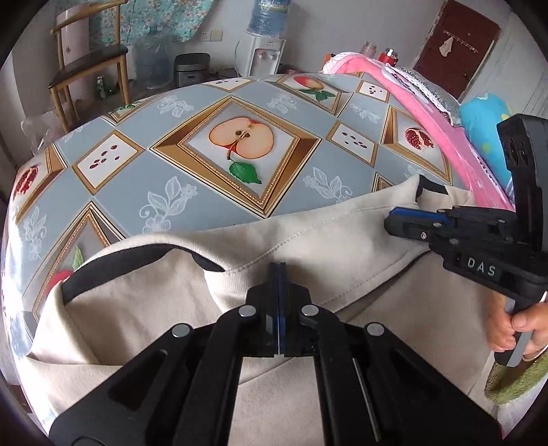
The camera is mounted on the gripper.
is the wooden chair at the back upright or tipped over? standing upright
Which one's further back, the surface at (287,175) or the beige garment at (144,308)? Farther: the surface at (287,175)
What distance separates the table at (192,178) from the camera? About 16.3 cm from the camera.
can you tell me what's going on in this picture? a black gripper hangs over a beige piece of clothing on a table with a fruit-patterned cover, while a hand at the right holds another black gripper-like device at the cloth, with a chair and a water dispenser in the background.
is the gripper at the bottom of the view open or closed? its two dark fingers look closed, running side by side with barely a gap between them.
